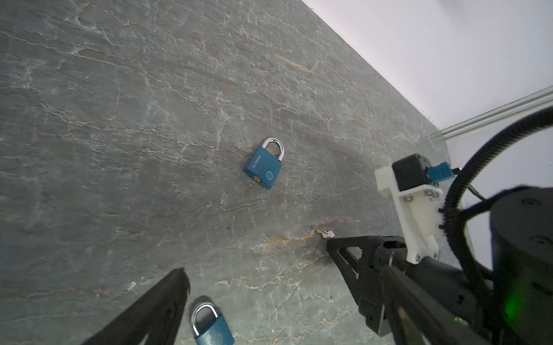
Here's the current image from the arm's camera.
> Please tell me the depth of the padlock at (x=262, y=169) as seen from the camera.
Depth: 22.5 cm.
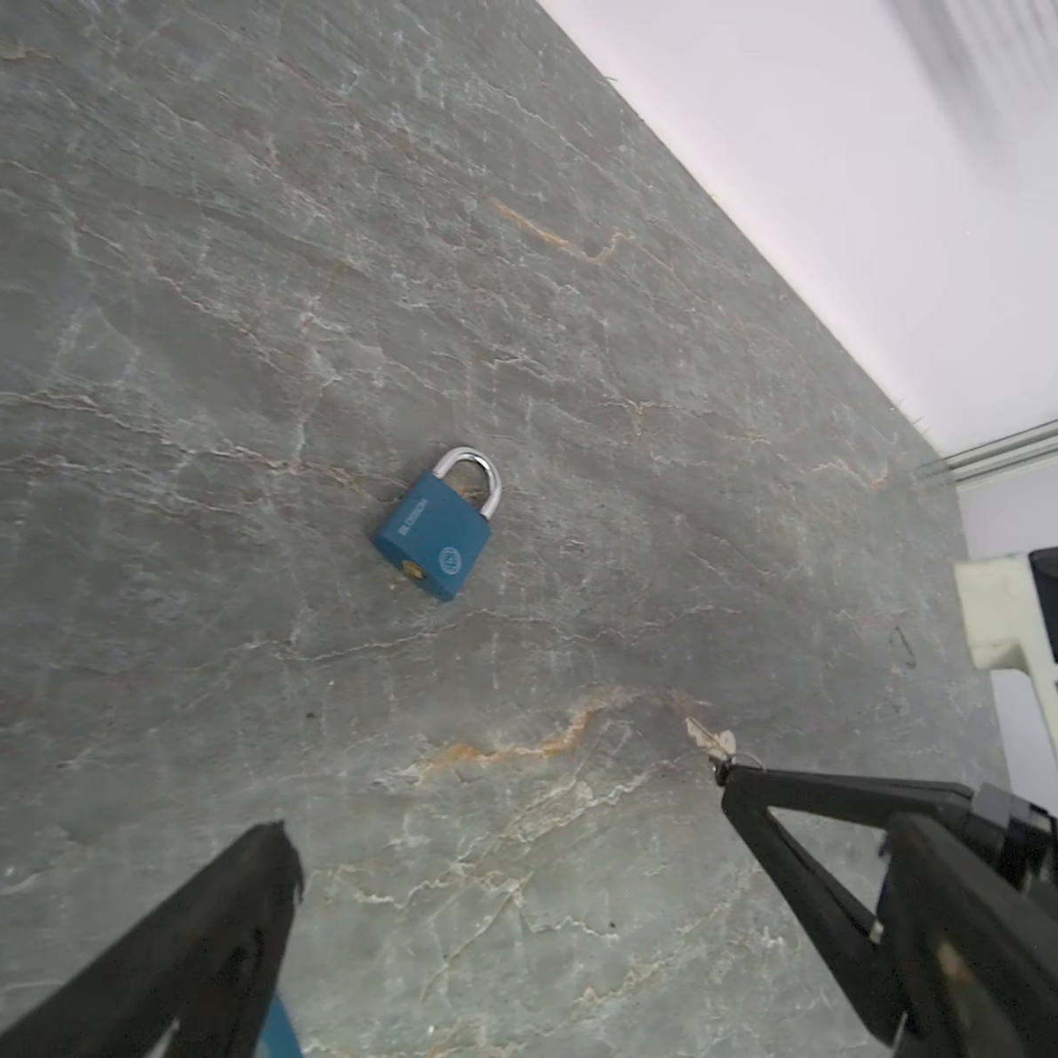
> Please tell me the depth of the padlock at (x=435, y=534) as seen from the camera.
Depth: 23.3 cm.
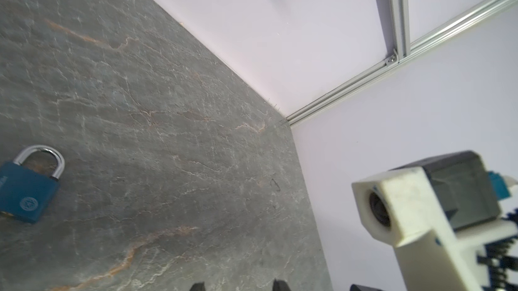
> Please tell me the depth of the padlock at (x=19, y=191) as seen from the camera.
Depth: 16.4 cm.
